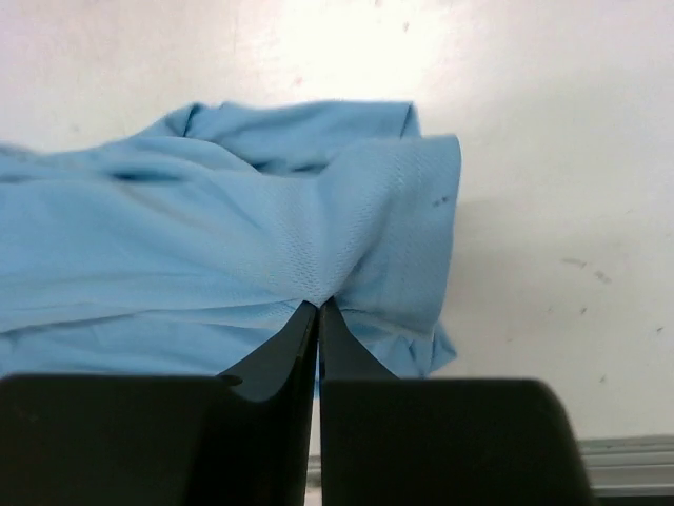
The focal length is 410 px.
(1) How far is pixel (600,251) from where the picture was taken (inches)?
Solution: 10.7
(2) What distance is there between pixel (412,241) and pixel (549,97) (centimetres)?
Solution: 15.9
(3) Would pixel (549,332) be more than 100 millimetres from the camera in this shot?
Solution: Yes.
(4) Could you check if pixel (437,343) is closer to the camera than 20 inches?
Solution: Yes.
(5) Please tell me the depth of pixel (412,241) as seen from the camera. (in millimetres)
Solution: 173
